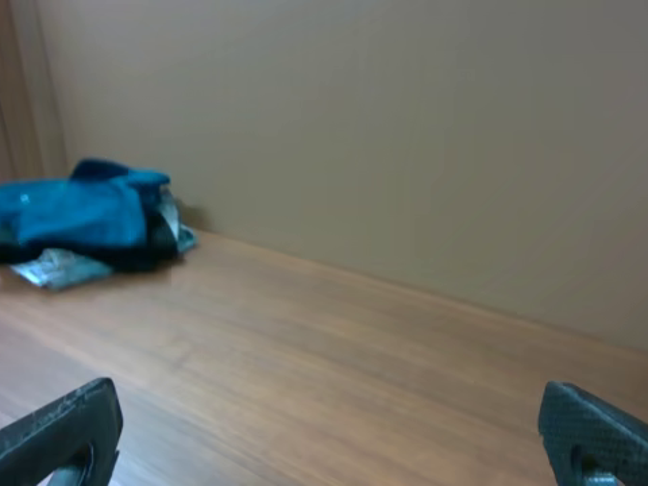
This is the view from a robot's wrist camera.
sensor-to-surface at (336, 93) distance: 0.642 m
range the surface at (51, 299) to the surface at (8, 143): 0.516 m
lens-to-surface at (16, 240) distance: 0.628 m
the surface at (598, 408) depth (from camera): 0.076 m
